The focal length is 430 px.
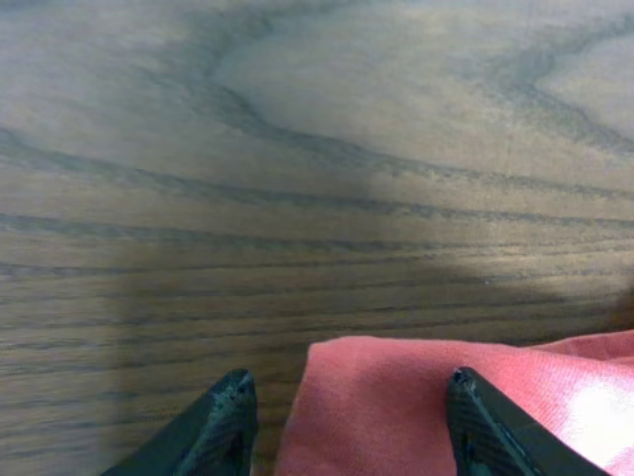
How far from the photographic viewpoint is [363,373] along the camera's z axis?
0.099 metres

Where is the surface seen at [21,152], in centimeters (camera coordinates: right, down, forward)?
(-8.1, -2.3, 12.4)

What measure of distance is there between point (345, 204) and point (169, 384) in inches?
2.72

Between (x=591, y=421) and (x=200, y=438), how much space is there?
0.089 meters

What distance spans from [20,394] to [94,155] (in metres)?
0.064

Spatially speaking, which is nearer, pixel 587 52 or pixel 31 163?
pixel 31 163

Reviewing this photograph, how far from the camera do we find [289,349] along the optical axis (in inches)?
4.69

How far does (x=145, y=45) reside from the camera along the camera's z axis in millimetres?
137

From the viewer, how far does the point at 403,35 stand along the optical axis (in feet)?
0.489

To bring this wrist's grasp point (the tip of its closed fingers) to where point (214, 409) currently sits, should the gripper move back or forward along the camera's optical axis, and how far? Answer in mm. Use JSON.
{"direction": "back", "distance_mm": 21}

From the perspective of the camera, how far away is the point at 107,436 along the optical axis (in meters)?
0.110

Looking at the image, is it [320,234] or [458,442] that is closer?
[458,442]

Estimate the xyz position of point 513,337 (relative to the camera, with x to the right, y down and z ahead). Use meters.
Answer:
(0.060, 0.031, 0.127)

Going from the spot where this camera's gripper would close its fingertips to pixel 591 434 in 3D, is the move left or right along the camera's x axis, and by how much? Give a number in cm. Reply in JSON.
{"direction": "right", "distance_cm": 5.9}

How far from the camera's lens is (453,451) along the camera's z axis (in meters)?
0.090

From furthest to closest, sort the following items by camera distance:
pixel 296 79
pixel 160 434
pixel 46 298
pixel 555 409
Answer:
1. pixel 296 79
2. pixel 46 298
3. pixel 555 409
4. pixel 160 434

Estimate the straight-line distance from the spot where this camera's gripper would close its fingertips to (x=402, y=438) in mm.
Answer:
18

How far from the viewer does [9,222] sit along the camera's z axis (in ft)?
0.392

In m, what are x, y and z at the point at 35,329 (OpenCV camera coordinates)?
(-0.071, 0.023, 0.114)

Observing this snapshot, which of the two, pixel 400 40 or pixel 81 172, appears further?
pixel 400 40

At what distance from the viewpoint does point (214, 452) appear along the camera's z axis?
0.232ft

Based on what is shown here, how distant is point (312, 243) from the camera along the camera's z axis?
0.127 meters

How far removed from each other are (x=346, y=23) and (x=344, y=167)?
0.177ft

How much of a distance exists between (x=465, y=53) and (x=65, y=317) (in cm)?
15.1

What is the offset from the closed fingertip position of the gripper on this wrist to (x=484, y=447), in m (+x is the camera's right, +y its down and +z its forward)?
(0.021, 0.002, -0.025)

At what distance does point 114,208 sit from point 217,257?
1.23 inches

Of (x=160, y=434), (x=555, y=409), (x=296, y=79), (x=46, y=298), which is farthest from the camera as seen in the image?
(x=296, y=79)
